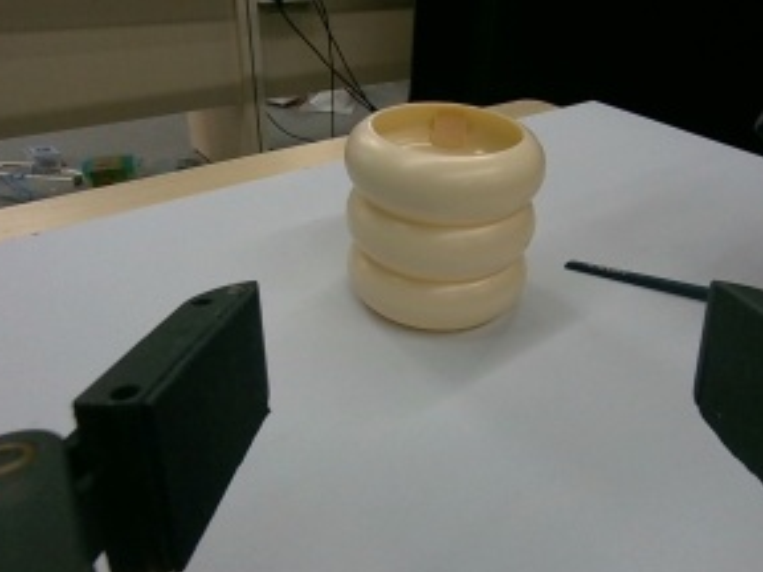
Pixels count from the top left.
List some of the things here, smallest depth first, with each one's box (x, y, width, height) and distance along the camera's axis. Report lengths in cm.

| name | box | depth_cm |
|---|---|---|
| cream ribbed cup | [344, 103, 202, 228] | 27.1 |
| dark thin stick | [564, 260, 143, 42] | 37.5 |

